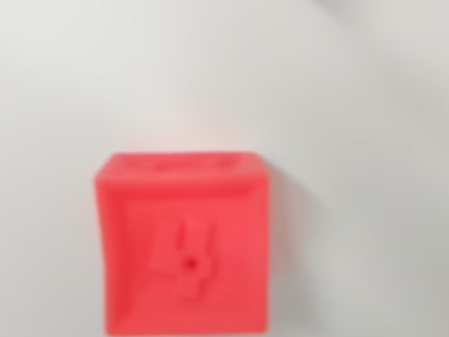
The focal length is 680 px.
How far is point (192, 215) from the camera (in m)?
0.214
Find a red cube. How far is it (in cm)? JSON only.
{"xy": [182, 216], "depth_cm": 21.4}
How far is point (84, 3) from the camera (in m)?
0.241
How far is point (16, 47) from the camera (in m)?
0.245
